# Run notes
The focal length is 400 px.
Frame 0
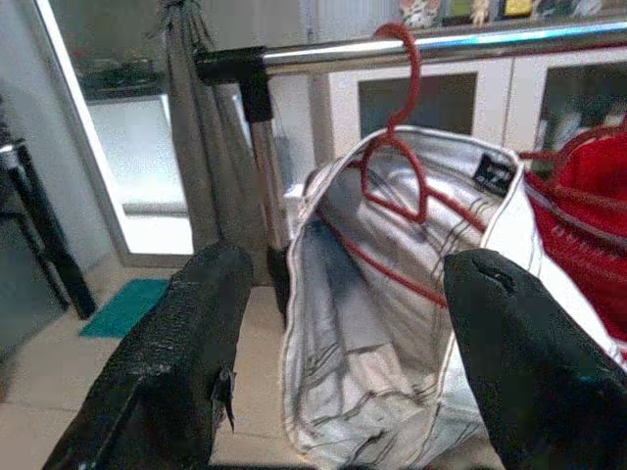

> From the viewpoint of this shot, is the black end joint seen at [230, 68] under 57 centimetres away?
Yep.
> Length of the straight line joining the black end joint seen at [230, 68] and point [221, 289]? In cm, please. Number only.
26
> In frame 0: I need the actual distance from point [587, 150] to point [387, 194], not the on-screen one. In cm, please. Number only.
21
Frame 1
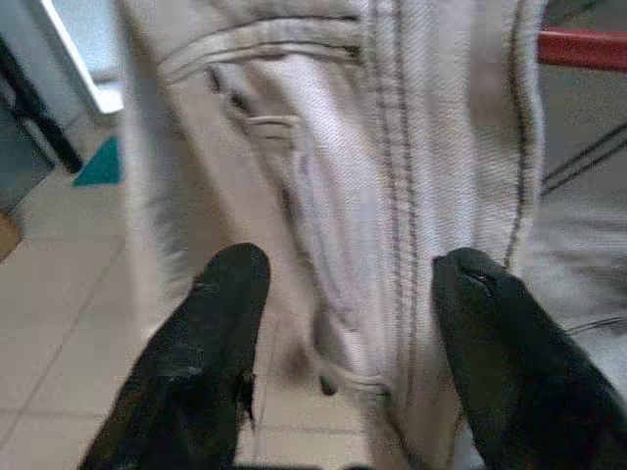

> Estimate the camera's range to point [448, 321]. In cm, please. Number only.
9
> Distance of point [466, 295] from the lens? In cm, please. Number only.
8
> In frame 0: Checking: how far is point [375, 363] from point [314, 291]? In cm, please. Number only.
16
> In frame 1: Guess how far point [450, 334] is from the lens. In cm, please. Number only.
8
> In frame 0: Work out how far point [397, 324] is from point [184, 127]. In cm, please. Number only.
98
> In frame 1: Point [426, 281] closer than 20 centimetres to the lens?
Yep.
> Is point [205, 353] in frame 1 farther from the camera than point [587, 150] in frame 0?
Nope.
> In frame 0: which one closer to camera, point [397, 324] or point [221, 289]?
point [221, 289]
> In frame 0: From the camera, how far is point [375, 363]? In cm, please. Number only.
51
